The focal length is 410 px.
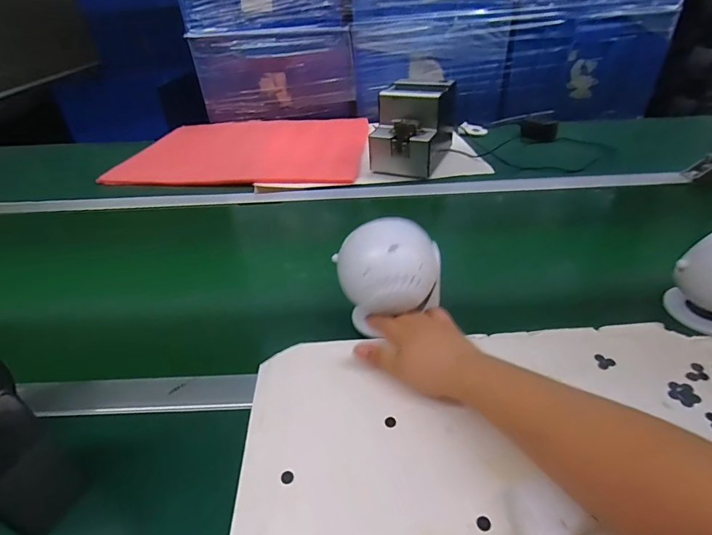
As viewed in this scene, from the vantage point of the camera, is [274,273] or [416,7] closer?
[416,7]

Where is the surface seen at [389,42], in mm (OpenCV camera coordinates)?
(86, -583, 1063)

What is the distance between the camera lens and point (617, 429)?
25.8 cm

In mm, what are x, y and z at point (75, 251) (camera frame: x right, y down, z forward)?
(-879, -51, 1286)

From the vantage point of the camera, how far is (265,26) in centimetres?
102.1

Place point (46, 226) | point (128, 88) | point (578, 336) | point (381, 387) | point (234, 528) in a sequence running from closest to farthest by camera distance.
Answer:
point (234, 528), point (381, 387), point (578, 336), point (46, 226), point (128, 88)

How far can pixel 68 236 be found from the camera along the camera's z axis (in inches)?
49.57

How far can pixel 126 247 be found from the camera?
1.220 meters

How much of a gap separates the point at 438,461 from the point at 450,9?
3.478 ft

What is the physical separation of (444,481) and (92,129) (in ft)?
7.960

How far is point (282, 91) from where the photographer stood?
3.667ft

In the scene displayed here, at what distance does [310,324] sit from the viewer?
1417mm

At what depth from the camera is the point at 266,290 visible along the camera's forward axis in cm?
139.4

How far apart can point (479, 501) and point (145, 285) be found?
1232 mm

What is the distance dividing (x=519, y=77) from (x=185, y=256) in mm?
1115

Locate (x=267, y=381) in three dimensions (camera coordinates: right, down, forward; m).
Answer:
(-0.090, 0.116, 0.418)

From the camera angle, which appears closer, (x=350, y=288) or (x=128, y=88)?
(x=350, y=288)

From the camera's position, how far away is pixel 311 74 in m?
1.094

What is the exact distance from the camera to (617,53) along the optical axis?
1082mm

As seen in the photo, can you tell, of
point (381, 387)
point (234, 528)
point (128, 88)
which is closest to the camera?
point (234, 528)

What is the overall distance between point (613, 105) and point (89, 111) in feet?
7.527

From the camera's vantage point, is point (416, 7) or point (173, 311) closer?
point (416, 7)

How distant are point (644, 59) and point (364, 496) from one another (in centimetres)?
130.5
